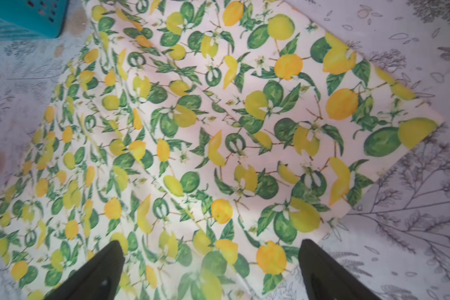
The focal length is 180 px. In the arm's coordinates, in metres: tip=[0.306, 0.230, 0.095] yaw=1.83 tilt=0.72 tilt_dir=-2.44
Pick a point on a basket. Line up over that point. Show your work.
Basket: pixel (9, 12)
Spot straight below the gripper: (238, 222)
Error right in the picture ≈ -0.270 m
Error up in the picture ≈ 0.228 m
Picture right, in the arm's axes = (cos(yaw), sin(yaw)) = (cos(1.83), sin(1.83)) = (-0.256, 0.967)
Picture up, in the arm's axes = (-sin(yaw), cos(yaw)) = (-0.967, -0.256)
Move = error right · picture right + error up · picture up = -0.270 · (-0.256, 0.967) + 0.228 · (-0.967, -0.256) = (-0.151, -0.319) m
Goal = tip + move = (0.306, 0.230) + (-0.151, -0.319) = (0.155, -0.089) m
Distance to move = √((-0.151)² + (-0.319)²) = 0.353 m
Lined up already (within 0.02 m)? 0.353 ≥ 0.02, so no
